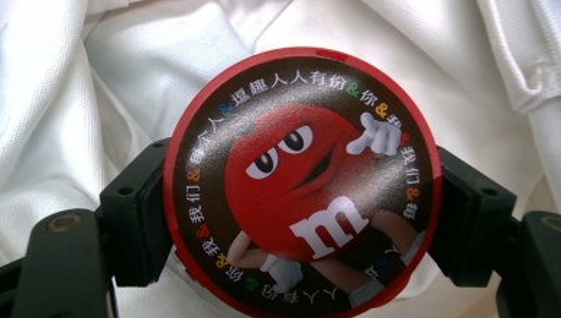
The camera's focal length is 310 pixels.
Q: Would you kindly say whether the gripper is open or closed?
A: Closed around a round object
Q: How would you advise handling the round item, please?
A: Hold it firmly by opposite sides of its rim, without squeezing so hard that it dents or slips.
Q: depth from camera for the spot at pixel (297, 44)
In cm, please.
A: approx. 16.6cm
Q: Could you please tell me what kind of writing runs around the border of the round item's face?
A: Chinese characters separated by colourful ampersands run around the border.
